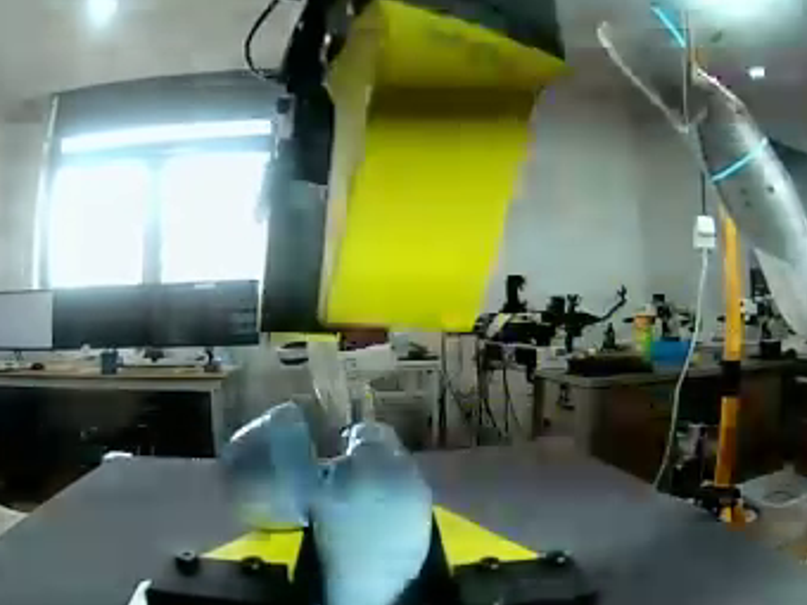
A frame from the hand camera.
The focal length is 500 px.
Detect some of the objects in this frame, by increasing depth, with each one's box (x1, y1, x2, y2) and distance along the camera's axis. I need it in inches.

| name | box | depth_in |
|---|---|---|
| yellow pole | [714, 206, 743, 486] | 32.3 |
| blue box | [650, 339, 688, 368] | 67.5 |
| computer monitor | [52, 285, 154, 349] | 92.2 |
| computer monitor | [150, 280, 259, 346] | 95.0 |
| white desk | [368, 358, 446, 446] | 96.1 |

